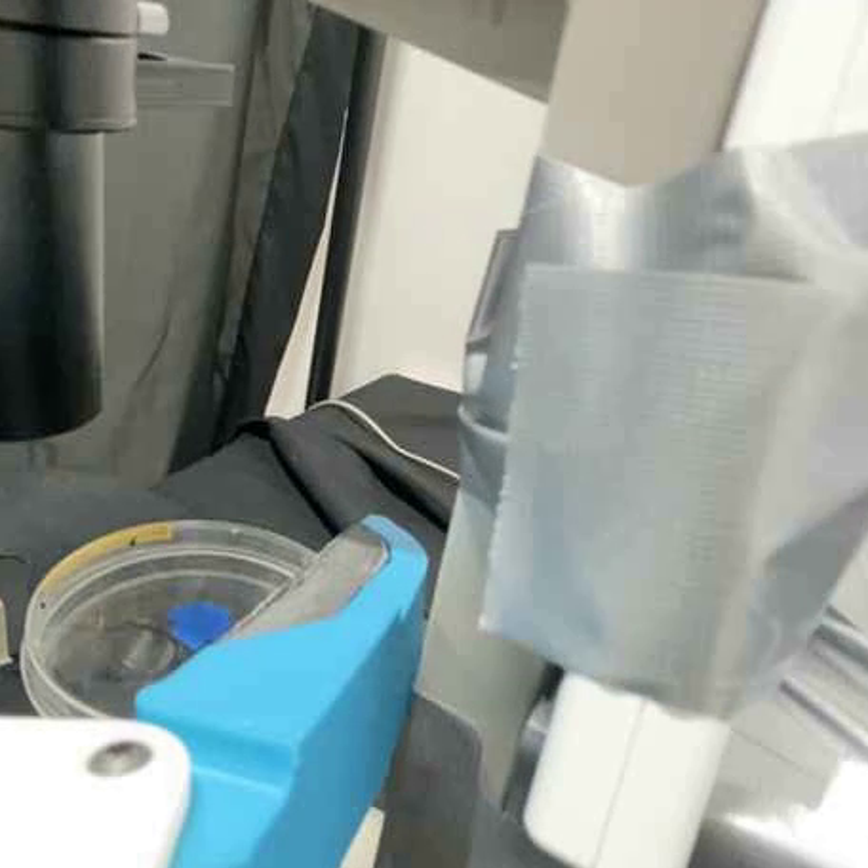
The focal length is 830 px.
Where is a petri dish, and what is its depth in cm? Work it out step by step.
Location: (141, 598)
Edges: (28, 694), (234, 524)
Span in pixels = √((234 − 28)² + (694 − 524)²) = 267 px
Real span ≈ 8.2 cm
Distance = focal length × real span / span in pixels = 830 × 8.2 / 267 = 25.5 cm
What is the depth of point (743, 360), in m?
0.093
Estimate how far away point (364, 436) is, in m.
0.903
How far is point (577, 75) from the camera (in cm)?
10.8
